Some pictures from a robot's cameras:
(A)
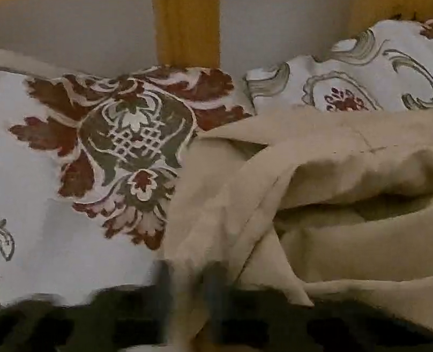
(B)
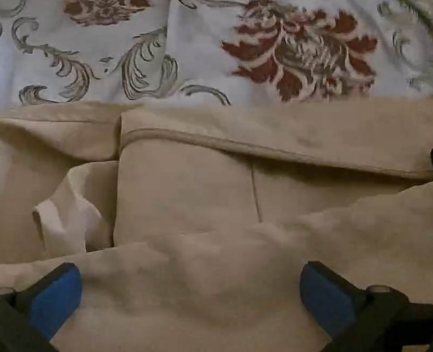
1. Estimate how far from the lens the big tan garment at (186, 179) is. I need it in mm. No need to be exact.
189 mm
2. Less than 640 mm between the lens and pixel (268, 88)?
Yes
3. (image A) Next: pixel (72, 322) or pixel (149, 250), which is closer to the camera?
Pixel (72, 322)
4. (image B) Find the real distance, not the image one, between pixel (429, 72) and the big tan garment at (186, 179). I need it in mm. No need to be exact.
311 mm
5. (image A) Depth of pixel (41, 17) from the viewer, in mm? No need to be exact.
245 mm
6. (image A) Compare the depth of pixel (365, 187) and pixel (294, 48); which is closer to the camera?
Pixel (365, 187)
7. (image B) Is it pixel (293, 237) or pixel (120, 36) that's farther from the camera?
Pixel (120, 36)
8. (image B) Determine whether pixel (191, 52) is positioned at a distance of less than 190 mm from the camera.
No
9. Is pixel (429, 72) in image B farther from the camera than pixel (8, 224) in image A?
Yes
